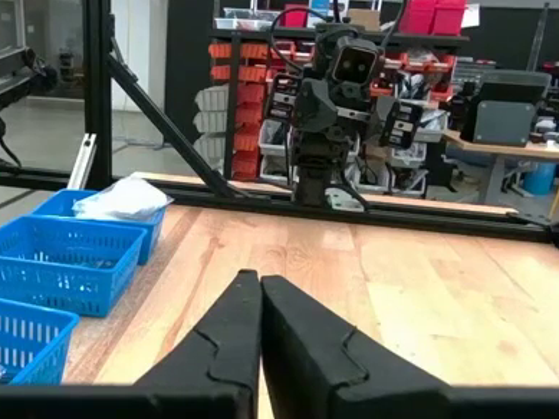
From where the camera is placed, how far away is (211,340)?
0.069 metres

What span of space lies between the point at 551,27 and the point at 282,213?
12.315ft

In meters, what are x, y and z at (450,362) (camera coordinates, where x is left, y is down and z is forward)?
(-0.147, 0.134, 0.432)

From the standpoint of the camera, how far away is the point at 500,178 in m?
2.377

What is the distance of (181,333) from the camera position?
417 mm

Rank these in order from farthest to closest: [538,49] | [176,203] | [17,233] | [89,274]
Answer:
[538,49]
[176,203]
[17,233]
[89,274]

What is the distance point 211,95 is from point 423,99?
120.1 cm

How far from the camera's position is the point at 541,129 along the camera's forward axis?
2.411 meters

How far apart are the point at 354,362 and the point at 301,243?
59.9cm

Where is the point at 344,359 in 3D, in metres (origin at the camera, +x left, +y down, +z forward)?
(-0.009, 0.020, 0.065)

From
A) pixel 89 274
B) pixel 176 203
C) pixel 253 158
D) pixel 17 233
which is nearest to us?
pixel 89 274

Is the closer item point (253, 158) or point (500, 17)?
point (253, 158)

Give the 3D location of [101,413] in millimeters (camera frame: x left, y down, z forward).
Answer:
(13, 15, 33)

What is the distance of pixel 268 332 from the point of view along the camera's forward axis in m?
0.087

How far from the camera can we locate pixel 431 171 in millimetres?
2381

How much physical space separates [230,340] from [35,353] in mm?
316

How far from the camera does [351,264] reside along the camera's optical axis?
61.1 cm

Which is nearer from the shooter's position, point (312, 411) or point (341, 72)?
point (312, 411)

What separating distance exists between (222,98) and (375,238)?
2203mm

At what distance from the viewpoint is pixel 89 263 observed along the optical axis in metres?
0.513

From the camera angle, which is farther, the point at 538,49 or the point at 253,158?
the point at 538,49

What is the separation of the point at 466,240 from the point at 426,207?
0.332 feet

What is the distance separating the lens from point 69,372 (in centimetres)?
34.4
